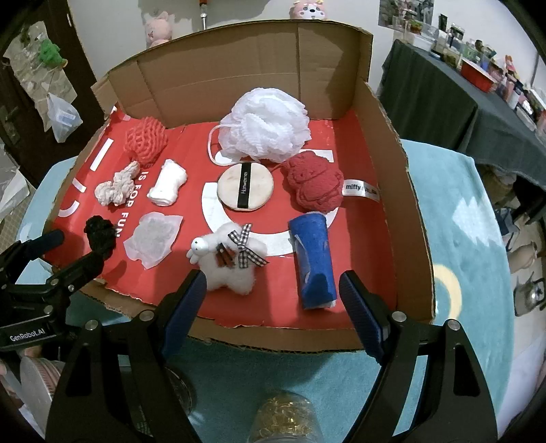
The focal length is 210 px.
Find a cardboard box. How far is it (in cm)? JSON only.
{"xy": [186, 80], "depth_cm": 21.6}
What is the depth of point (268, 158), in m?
0.204
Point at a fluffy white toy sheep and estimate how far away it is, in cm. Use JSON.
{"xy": [238, 279], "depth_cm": 15.0}
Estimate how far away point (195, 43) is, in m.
0.171
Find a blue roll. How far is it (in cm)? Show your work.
Location: (307, 228)
Edge pixels: (297, 262), (331, 258)
Size in the image = sqrt((331 - 297)**2 + (262 - 258)**2) = 34 px
Physical size ~ 2.5 cm
Depth = focal length * physical size / size in the image = 210 * 2.5 / 34 = 15.4 cm
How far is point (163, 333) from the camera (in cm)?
6.1
